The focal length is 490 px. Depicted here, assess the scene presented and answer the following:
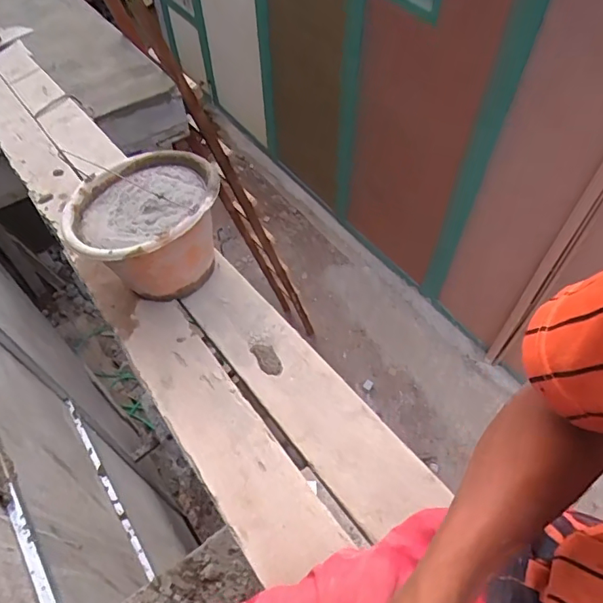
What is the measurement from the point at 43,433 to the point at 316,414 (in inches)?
38.89

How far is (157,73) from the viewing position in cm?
225.0

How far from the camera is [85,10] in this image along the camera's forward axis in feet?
7.650

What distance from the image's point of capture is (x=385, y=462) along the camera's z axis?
0.643 metres

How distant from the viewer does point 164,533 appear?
2229mm

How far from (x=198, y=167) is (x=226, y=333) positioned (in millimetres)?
300

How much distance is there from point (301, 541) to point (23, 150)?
3.834 feet

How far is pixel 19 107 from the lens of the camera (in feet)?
4.620

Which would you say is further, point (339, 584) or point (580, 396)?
point (339, 584)

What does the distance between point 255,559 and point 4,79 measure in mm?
1642

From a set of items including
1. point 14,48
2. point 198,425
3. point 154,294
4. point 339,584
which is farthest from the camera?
point 14,48

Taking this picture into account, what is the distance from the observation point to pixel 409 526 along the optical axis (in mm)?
495

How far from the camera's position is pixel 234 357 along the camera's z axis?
78.8 centimetres

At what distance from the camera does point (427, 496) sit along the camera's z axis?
61.1cm

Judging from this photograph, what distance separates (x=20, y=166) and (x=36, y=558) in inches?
34.63

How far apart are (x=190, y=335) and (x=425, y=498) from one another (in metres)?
0.444

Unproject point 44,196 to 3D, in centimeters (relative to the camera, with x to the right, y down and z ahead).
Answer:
(-58.6, -24.0, 110.7)

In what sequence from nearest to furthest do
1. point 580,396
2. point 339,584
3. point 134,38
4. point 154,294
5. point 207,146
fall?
point 580,396 → point 339,584 → point 154,294 → point 134,38 → point 207,146

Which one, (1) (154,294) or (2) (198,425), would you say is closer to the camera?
(2) (198,425)

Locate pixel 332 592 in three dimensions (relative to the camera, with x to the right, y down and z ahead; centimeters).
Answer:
(3.0, 27.6, 46.1)

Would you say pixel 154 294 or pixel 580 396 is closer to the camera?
pixel 580 396

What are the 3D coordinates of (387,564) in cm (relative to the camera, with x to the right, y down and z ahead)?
(8.0, 24.5, 45.2)

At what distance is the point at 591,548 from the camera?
0.370 meters
